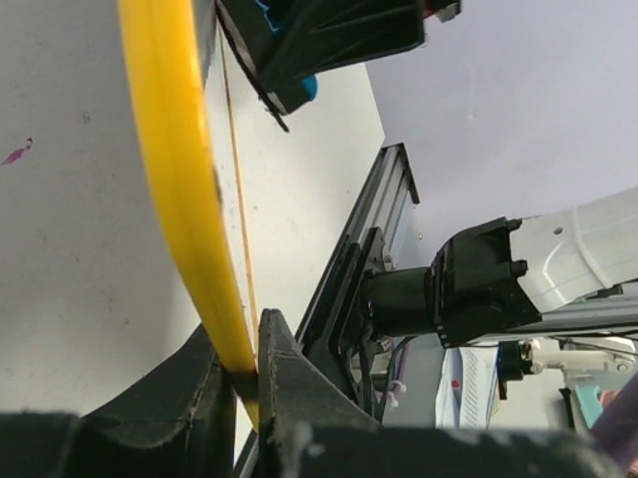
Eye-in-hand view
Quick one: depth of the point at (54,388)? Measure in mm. ~190 mm
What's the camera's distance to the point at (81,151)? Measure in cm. ~21.8 cm
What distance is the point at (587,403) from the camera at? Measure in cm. ~265.3 cm
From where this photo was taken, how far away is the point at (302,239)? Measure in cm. ~41.7 cm
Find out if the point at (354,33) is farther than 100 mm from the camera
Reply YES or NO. YES
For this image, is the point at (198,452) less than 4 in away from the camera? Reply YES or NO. YES
